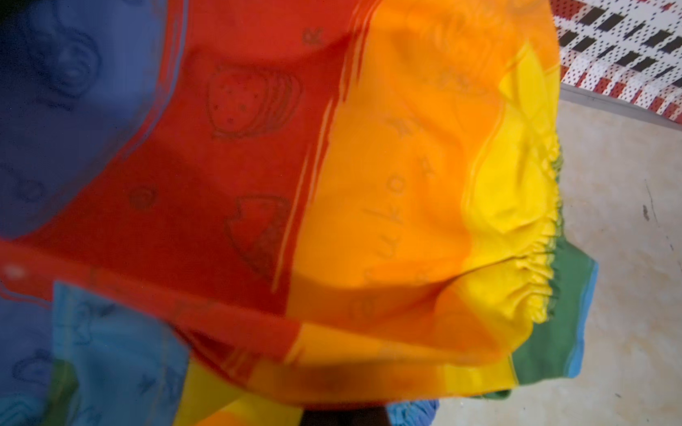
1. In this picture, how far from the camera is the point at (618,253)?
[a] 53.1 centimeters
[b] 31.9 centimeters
[b] 31.9 centimeters
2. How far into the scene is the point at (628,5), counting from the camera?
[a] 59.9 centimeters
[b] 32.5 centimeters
[b] 32.5 centimeters
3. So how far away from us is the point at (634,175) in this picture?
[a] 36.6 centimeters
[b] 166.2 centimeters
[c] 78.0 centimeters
[a] 36.6 centimeters
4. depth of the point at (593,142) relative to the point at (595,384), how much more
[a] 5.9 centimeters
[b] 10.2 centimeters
[b] 10.2 centimeters
